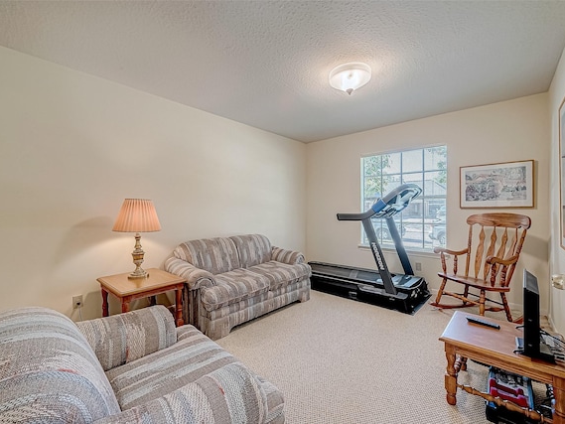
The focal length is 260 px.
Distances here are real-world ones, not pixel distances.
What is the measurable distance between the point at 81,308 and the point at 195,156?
6.46ft

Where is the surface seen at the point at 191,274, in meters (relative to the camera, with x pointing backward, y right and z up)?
(-2.42, -0.87, -0.59)

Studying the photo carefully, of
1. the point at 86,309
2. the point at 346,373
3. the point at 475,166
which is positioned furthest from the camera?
the point at 475,166

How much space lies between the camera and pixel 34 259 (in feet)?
6.92

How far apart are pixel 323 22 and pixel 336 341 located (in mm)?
2553

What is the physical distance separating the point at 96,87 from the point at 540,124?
184 inches

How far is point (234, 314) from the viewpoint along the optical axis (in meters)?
2.54

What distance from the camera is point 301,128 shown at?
4015 mm

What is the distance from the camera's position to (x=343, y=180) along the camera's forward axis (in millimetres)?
4481

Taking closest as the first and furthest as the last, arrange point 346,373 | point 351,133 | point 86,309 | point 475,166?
point 346,373, point 86,309, point 475,166, point 351,133

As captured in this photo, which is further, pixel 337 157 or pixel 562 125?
pixel 337 157

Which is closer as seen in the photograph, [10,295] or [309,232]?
[10,295]

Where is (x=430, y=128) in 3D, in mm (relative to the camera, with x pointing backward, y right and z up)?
(-3583, 2035, 1151)

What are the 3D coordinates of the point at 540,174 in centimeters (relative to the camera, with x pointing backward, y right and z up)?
(-291, 286, 42)

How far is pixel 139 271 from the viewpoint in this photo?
7.91 ft

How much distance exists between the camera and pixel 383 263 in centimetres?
317

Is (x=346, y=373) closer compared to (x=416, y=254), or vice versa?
(x=346, y=373)

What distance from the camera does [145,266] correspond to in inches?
109

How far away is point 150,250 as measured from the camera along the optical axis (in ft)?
9.18

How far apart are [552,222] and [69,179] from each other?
471 cm

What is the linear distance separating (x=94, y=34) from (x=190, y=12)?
795mm

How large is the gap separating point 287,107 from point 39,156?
250cm

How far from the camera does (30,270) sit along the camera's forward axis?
209 cm
